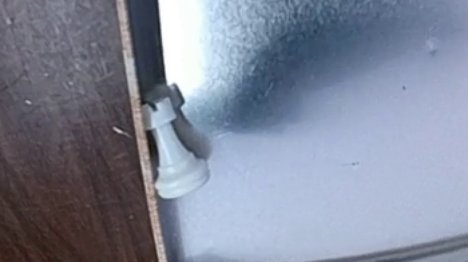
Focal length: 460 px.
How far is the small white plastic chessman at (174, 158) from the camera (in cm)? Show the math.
Real size ≈ 2.9 cm
Edge pixels: (153, 101), (188, 193)
Size in pixels = √((188 − 153)² + (193 − 101)²) = 98 px
Depth = focal length × real size ÷ size in pixels = 460 × 2.9 ÷ 98 = 13.6 cm
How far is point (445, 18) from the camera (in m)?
0.130
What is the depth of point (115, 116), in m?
0.142
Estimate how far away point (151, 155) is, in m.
0.136
